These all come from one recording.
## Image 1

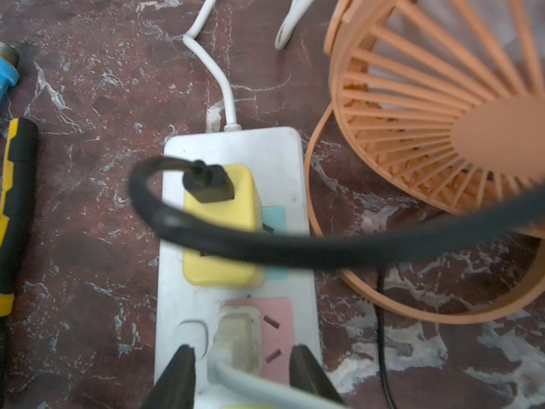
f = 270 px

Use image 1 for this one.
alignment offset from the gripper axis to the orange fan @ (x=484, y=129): Right by 7.9 cm, up by 7.0 cm
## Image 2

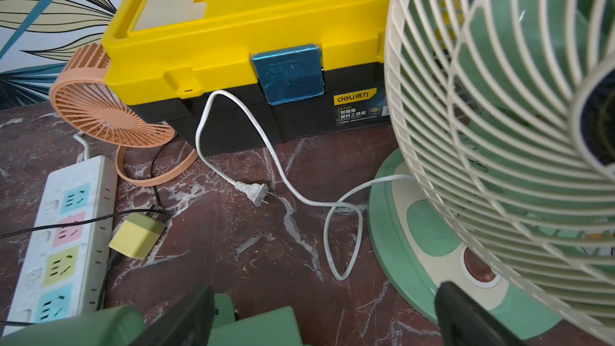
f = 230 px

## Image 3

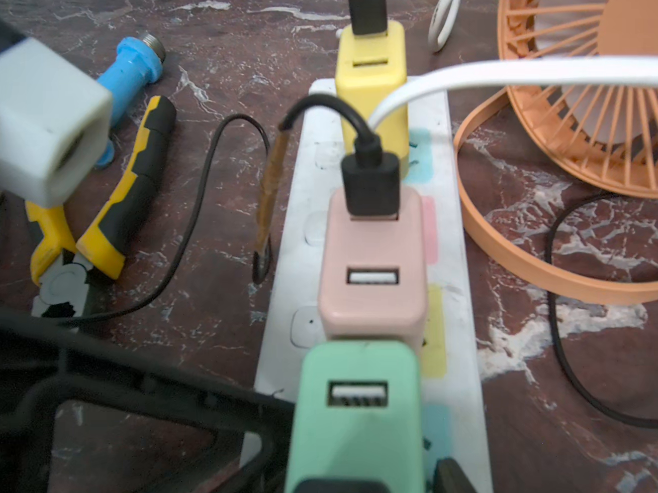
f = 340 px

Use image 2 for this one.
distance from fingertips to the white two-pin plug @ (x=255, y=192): 23.1 cm
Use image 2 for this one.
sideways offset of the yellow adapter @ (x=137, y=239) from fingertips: Left by 23.0 cm
